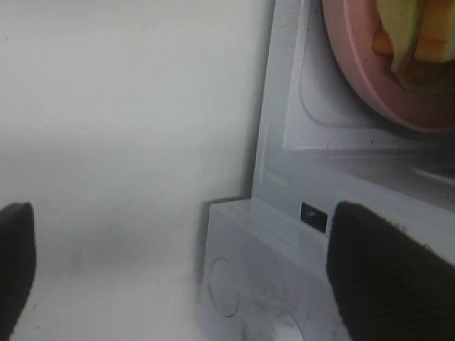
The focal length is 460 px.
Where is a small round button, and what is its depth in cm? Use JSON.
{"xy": [224, 291], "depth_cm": 30.4}
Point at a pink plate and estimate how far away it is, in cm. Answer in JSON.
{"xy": [400, 102], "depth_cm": 31.4}
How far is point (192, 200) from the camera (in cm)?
34.0
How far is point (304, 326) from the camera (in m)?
0.23
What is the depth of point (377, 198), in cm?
20.9
